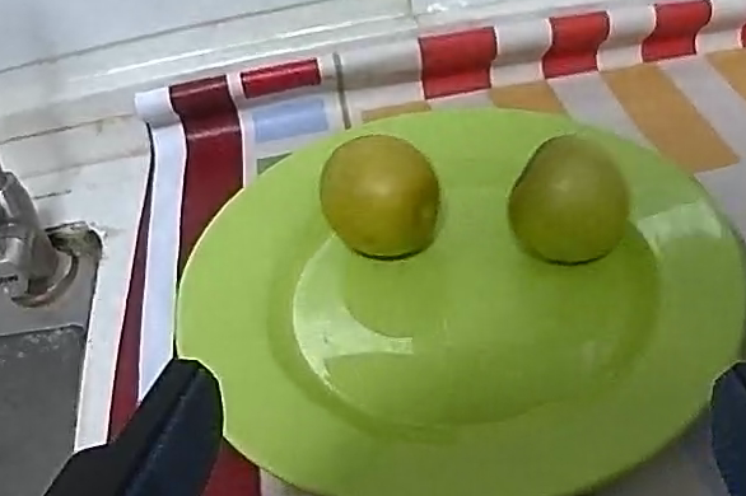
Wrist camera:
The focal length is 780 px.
Operator: Hey, quick one: is the green plate at (471, 378) or the small green fruit at (570, 200) the smaller object in real life?
A: the small green fruit
B: the green plate
Robot: A: the small green fruit
Operator: If the green plate at (471, 378) were slid to the small green fruit at (570, 200), which way would it move in the image, down or up?
A: down
B: up
Robot: B: up
